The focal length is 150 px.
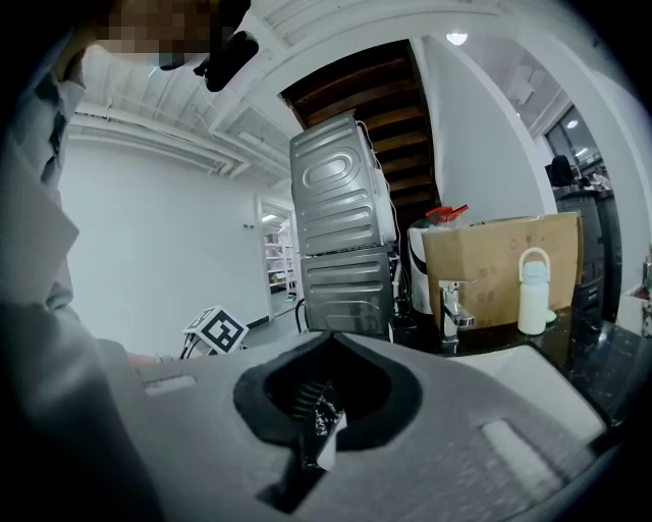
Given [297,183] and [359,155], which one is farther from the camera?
[297,183]

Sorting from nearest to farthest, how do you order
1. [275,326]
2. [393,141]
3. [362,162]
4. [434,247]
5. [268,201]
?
[434,247]
[362,162]
[393,141]
[275,326]
[268,201]

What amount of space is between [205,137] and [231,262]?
163.1 cm

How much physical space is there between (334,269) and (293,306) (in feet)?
8.518

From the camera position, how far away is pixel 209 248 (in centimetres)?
167.8

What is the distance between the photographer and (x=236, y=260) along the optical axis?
2.026 metres

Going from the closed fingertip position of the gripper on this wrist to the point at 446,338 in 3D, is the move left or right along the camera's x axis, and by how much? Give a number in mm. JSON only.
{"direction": "right", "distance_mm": 332}

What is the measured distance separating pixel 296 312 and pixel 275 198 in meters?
2.207

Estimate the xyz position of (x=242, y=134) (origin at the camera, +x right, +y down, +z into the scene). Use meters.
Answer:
(-0.975, -1.383, 1.355)

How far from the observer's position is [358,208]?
761 millimetres

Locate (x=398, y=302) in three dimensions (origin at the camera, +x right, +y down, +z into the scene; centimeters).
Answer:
(19.5, 13.0, 39.5)

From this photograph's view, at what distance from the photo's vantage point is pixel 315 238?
0.878m

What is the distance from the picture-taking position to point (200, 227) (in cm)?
158.5

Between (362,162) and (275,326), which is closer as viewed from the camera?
(362,162)

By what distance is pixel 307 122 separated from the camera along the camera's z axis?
1380 millimetres

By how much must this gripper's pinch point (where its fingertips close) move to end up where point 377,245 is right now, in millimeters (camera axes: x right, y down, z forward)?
(246, -103, 625)

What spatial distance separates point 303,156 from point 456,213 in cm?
92.6

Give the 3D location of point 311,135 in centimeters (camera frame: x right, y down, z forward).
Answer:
(-11.4, -79.1, 86.1)

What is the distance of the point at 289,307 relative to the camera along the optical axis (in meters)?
3.041

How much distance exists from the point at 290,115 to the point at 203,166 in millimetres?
1309

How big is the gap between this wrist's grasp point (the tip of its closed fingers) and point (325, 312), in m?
0.813

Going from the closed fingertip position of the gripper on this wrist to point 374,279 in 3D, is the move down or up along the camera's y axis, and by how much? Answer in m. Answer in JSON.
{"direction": "down", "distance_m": 0.068}

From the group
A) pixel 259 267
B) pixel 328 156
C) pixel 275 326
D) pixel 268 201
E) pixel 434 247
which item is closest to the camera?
pixel 434 247

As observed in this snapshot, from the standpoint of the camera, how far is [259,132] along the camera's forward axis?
61.76 inches

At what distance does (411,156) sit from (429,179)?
414 mm

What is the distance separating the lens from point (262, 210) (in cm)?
272.5

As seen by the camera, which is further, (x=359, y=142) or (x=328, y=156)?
(x=328, y=156)
